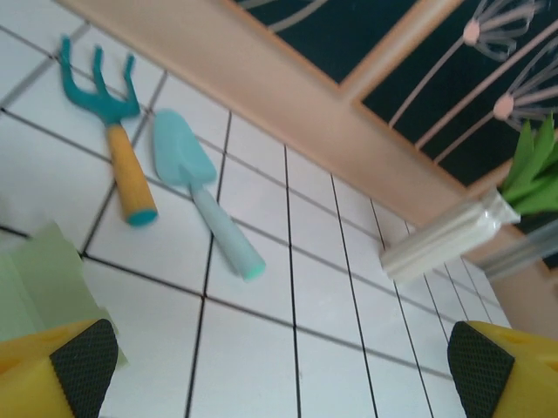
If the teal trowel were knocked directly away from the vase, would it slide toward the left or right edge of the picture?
left
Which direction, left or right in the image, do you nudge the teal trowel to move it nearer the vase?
right
